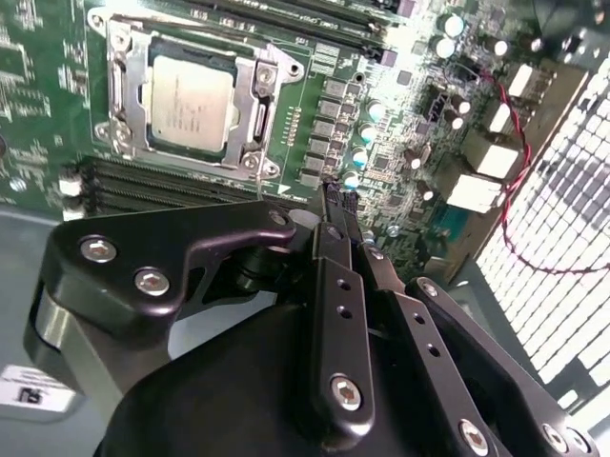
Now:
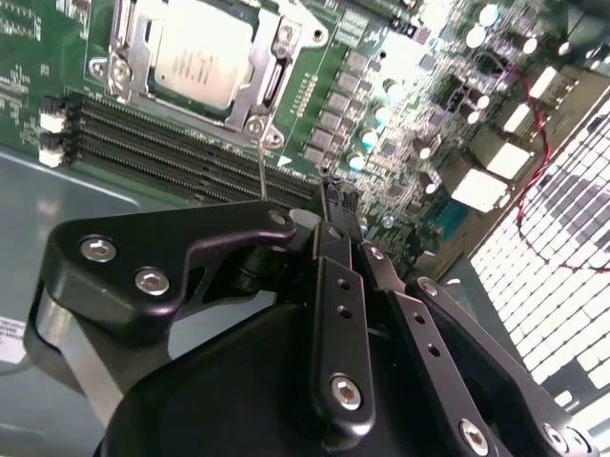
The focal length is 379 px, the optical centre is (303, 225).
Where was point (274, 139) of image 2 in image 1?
[271, 170]
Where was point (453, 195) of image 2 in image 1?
[448, 201]
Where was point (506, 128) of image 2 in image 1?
[492, 128]
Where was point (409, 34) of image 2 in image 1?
[378, 57]
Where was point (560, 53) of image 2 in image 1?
[533, 50]
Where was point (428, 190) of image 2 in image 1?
[426, 197]
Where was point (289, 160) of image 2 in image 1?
[288, 187]
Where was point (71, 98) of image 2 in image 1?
[84, 162]
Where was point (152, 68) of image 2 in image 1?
[148, 124]
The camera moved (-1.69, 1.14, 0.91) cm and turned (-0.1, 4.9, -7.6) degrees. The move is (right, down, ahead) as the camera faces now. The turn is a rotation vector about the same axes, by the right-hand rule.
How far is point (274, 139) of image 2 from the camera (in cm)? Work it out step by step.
Match in image 1: (271, 170)
Lens distortion: small
Without the rotation = (271, 170) rotated by (0.1, -4.9, 7.6) degrees = (246, 163)
Disparity in x = 246 - 274 = -28 px
Pixels from centre = 246 - 303 = -57 px
Depth = (focal length * move right - pixels from centre * move ahead) / disparity = (379 * (-1.69) - (-57) * 0.91) / (-28) = (-640.51 - (-51.87)) / (-28) = -588.64 / (-28) = 21.0 cm
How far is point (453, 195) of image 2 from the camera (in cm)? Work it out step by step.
Match in image 1: (448, 201)
Lens distortion: small
Without the rotation = (448, 201) rotated by (0.1, -4.9, 7.6) degrees = (414, 218)
Disparity in x = 414 - 453 = -39 px
Pixels from centre = 414 - 303 = 111 px
Depth = (focal length * move right - pixels from centre * move ahead) / disparity = (379 * (-1.69) - 111 * 0.91) / (-39) = (-640.51 - 101.01) / (-39) = -741.52 / (-39) = 19.0 cm
